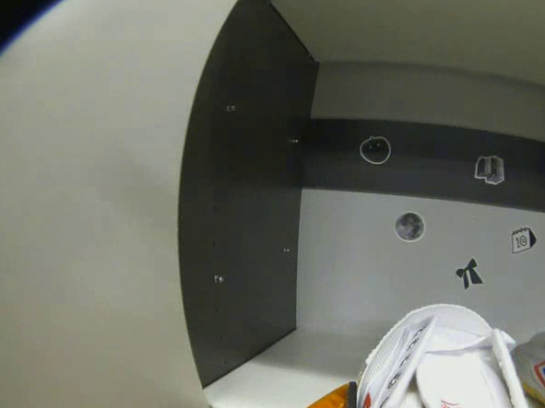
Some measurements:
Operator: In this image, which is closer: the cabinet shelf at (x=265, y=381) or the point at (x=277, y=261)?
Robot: The cabinet shelf at (x=265, y=381)
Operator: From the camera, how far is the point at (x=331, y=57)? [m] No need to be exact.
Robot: 0.37 meters
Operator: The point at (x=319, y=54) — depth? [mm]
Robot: 370 millimeters
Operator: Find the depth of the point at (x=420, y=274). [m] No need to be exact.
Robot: 0.33 meters
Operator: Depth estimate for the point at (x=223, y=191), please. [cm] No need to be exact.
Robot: 23 centimeters
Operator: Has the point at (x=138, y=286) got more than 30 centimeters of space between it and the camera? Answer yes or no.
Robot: No
